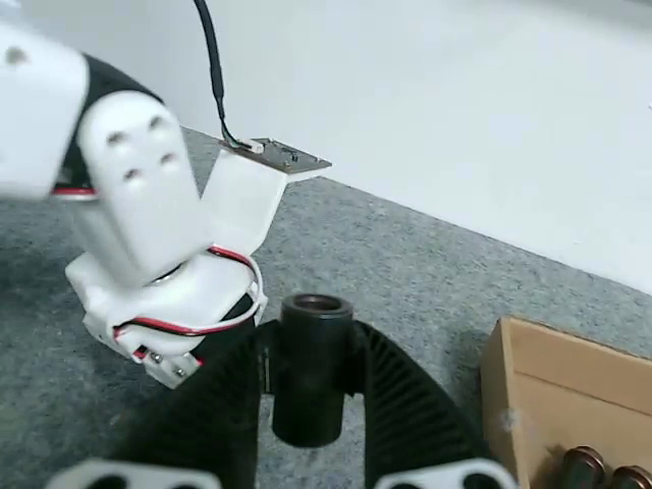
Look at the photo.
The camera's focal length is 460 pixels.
I want to know how far the spot at (420,342) is from the black sleeve located at (308,398). Roughly is fine. Don't use digits. -> twenty centimetres
I want to know how far the spot at (593,120) is from the spot at (315,317). Roughly is fine. Don't use digits. -> thirty-seven centimetres
I want to know how far the spot at (116,60) is from the spot at (185,246). Roughly is fine. Don't use digits. -> forty-six centimetres
I want to know how far the spot at (564,388) is from the spot at (637,468). Roughly is fine. Don't use digits. -> six centimetres
